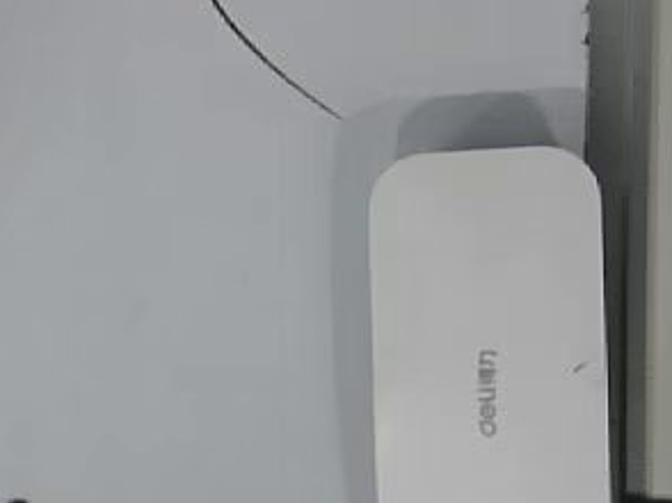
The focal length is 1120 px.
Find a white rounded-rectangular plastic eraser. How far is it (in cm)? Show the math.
Position in the image: (485, 236)
Edge pixels: (376, 398), (607, 391)
Size in pixels = sqrt((607 - 376)**2 + (398 - 391)**2) = 231 px
Actual size ~ 6.4 cm
Depth = focal length * actual size / size in pixels = 1120 * 6.4 / 231 = 31.0 cm
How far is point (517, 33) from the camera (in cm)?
32.4
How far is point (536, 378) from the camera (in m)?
0.314
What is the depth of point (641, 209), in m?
0.323
